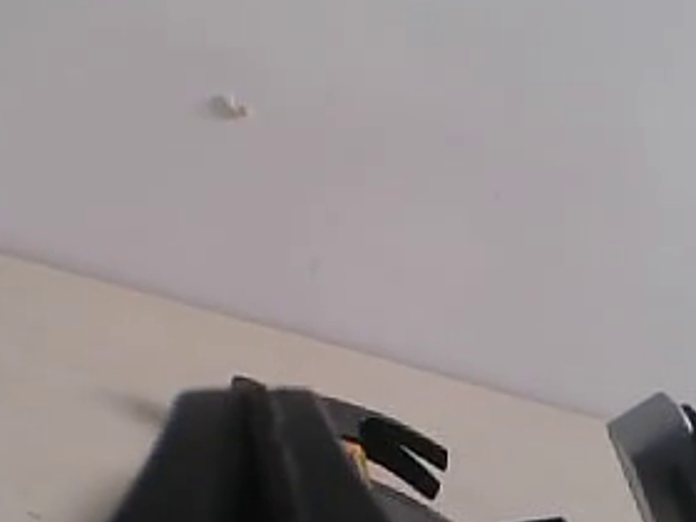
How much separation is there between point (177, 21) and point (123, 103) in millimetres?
56

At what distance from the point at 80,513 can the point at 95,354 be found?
0.445 ft

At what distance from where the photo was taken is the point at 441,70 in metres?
0.70

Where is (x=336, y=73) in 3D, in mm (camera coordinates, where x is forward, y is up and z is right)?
(687, 106, -6)

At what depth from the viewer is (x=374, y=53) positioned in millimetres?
686

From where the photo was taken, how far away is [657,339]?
0.83m

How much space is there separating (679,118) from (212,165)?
0.28 m

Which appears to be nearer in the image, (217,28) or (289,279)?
(217,28)

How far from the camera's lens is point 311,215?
72.5 centimetres

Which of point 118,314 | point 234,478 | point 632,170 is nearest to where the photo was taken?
point 234,478

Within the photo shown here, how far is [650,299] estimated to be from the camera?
81.0cm

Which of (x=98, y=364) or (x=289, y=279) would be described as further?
(x=289, y=279)

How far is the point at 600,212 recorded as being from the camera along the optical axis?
2.526ft

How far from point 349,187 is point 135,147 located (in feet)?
0.42

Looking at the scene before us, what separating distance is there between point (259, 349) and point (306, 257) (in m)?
0.06

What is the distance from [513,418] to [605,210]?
14.2cm

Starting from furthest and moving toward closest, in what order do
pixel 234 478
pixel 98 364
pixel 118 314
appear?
pixel 118 314 → pixel 98 364 → pixel 234 478

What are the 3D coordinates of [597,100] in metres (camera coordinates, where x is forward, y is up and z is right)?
(0.733, 0.095, 0.147)

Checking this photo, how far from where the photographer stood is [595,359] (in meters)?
0.82

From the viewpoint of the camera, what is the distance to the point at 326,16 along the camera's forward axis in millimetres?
669

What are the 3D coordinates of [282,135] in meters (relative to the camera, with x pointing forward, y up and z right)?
(0.697, 0.072, -0.038)

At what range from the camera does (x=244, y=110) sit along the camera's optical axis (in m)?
0.68

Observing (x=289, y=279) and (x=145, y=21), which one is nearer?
(x=145, y=21)
